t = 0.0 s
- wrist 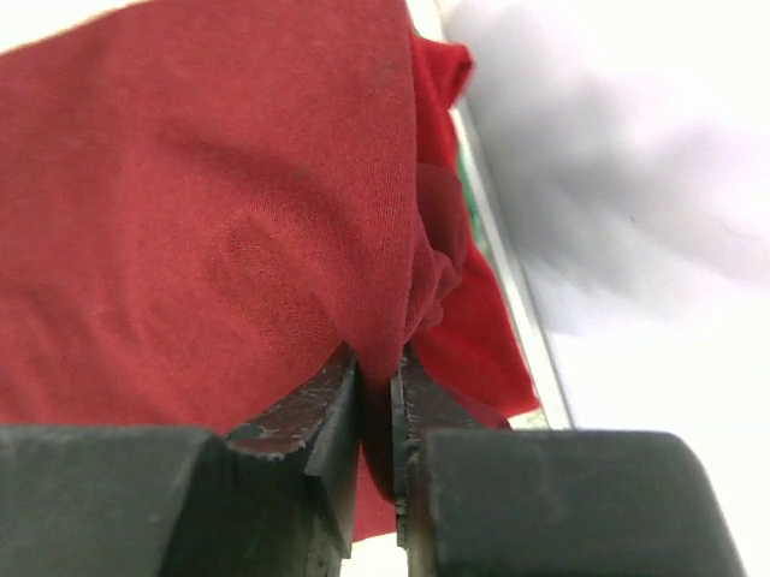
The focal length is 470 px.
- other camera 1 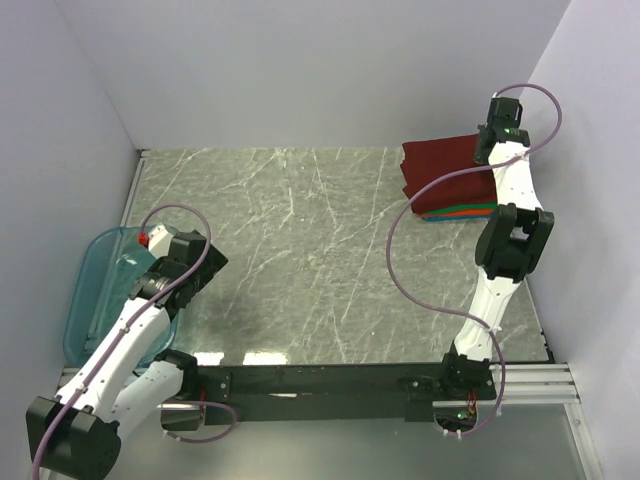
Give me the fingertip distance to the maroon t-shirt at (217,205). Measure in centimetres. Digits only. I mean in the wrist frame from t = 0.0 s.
6.5

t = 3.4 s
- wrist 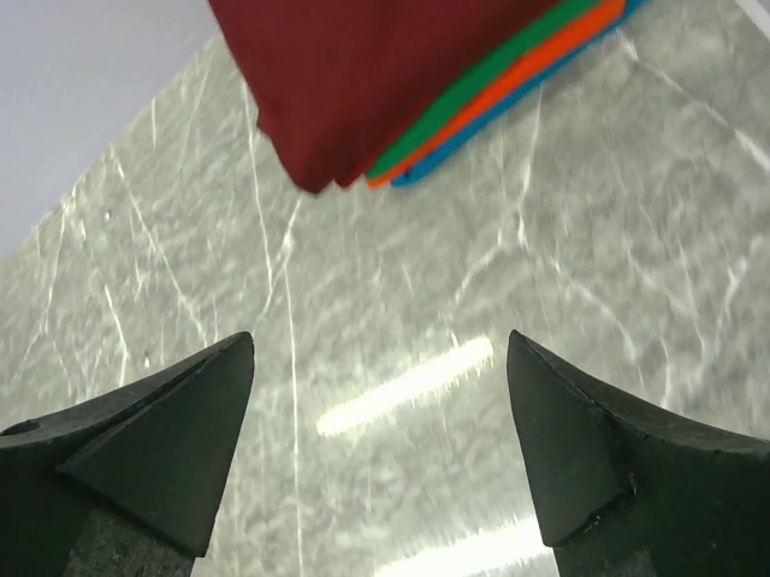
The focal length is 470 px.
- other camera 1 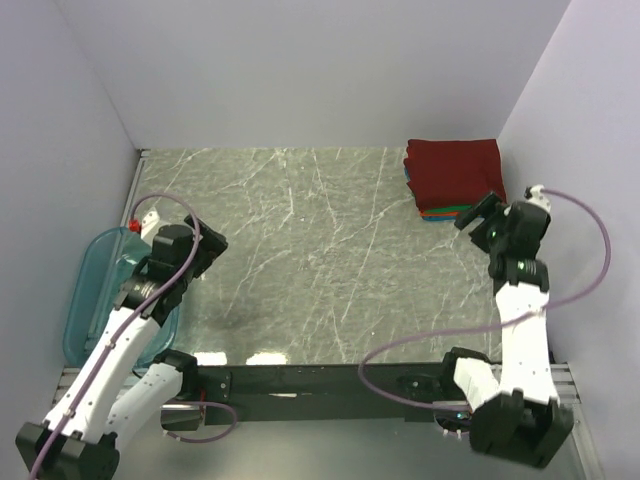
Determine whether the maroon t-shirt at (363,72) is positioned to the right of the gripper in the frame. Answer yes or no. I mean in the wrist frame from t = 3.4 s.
no

